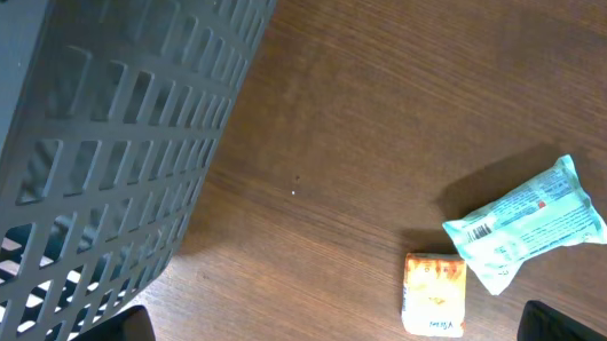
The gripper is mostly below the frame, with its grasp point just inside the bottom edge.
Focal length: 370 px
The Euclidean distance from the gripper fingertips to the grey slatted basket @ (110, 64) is 0.139 m.
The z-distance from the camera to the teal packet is 0.315 m.
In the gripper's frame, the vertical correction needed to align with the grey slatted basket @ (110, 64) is 0.053 m up.
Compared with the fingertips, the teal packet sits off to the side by 0.176 m right.
